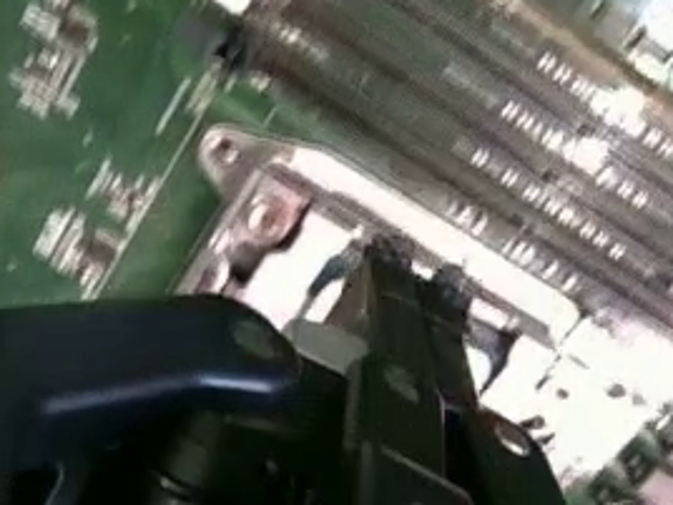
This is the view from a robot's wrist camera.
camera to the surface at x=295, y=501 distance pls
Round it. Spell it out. eleven centimetres
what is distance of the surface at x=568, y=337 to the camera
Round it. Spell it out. twenty centimetres
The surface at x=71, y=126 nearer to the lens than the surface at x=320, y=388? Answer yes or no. no
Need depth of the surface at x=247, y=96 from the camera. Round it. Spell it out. eighteen centimetres
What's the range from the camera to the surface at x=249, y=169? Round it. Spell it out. nineteen centimetres
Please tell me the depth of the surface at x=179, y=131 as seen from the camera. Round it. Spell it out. eighteen centimetres
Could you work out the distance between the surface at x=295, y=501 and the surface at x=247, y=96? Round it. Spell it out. nine centimetres
